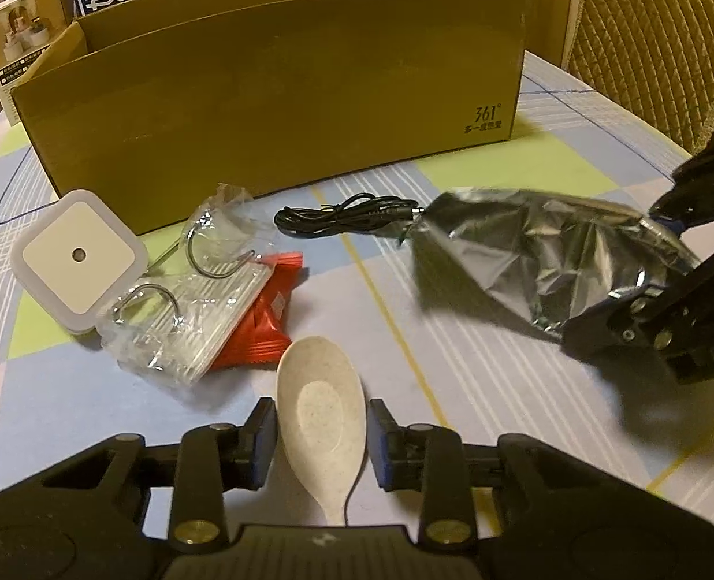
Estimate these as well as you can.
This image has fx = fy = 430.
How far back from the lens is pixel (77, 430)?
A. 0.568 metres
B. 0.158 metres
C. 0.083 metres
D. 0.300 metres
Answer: B. 0.158 metres
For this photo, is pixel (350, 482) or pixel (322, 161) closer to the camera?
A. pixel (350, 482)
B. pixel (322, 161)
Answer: A. pixel (350, 482)
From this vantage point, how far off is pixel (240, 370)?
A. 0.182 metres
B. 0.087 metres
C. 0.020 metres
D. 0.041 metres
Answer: A. 0.182 metres
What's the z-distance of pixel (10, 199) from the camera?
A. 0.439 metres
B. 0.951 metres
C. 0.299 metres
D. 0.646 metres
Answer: C. 0.299 metres
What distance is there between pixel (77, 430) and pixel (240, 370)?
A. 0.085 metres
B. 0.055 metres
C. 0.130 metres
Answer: A. 0.085 metres
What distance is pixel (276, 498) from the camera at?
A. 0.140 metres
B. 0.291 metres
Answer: A. 0.140 metres
